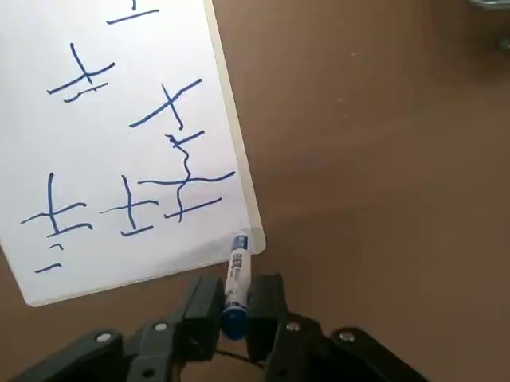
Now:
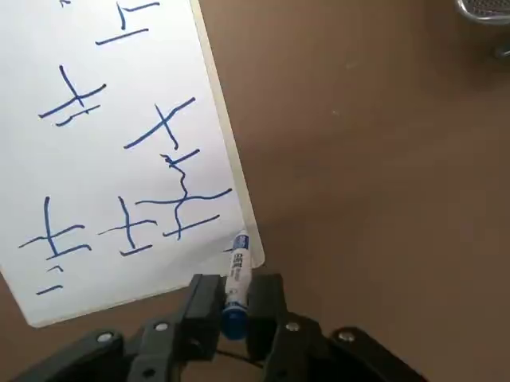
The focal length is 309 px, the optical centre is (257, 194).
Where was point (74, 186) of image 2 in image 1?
[78, 163]
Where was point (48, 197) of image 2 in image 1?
[52, 174]
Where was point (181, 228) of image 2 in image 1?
[182, 209]
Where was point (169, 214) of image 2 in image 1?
[171, 195]
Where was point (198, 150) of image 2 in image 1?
[203, 131]
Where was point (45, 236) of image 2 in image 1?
[47, 213]
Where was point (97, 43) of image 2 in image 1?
[108, 22]
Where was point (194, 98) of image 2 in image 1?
[200, 79]
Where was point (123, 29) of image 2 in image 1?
[133, 9]
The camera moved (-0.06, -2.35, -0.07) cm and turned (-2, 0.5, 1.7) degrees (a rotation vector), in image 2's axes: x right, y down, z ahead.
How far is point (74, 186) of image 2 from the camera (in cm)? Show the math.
In image 1: (78, 163)
Lens distortion: small
With the camera's turn undone = (78, 163) rotated by (2, -0.5, -1.7) degrees = (73, 157)
Parallax in y = 157 - 186 = -29 px
Pixels from centre = 157 - 194 = -37 px
Depth = (focal length · move down - pixels from centre · move ahead) / parallax = (309 · (-2.35) - (-37) · (-0.07)) / (-29) = (-726.15 - 2.59) / (-29) = -728.74 / (-29) = 25.1 cm
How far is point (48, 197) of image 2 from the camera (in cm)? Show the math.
In image 1: (52, 174)
Lens distortion: small
With the camera's turn undone = (52, 174) rotated by (2, -0.5, -1.7) degrees = (47, 169)
Parallax in y = 169 - 197 = -28 px
Pixels from centre = 169 - 194 = -25 px
Depth = (focal length · move down - pixels from centre · move ahead) / parallax = (309 · (-2.35) - (-25) · (-0.07)) / (-28) = (-726.15 - 1.75) / (-28) = -727.9 / (-28) = 26.0 cm
